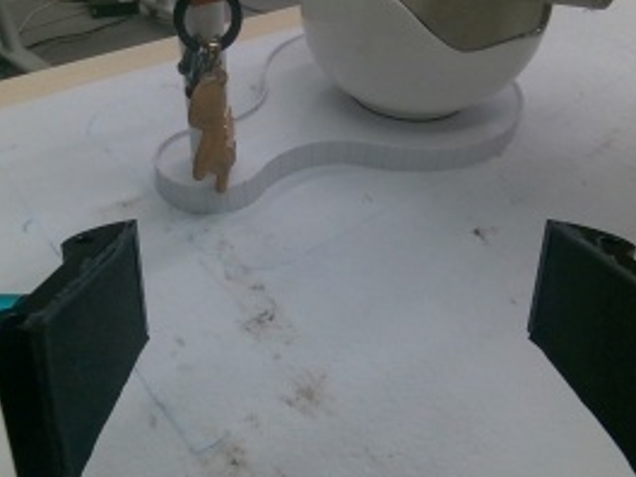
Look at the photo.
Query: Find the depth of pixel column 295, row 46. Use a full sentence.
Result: Measured from the camera, pixel column 295, row 46 is 37.4 centimeters away.
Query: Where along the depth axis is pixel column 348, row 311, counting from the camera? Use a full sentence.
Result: Pixel column 348, row 311 is at a depth of 22.2 centimeters.
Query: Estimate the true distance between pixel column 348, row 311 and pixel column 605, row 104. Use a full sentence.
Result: The distance separating pixel column 348, row 311 and pixel column 605, row 104 is roughly 27.3 centimeters.
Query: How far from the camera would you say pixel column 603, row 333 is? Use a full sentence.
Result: The image puts pixel column 603, row 333 at a depth of 8.7 centimeters.
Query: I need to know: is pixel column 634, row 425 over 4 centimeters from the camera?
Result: Yes.
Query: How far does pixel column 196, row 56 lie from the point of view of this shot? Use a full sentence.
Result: Pixel column 196, row 56 has a depth from the camera of 21.1 centimeters.
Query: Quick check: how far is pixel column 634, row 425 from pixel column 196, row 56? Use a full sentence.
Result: The vector from pixel column 634, row 425 to pixel column 196, row 56 has a length of 19.2 centimeters.
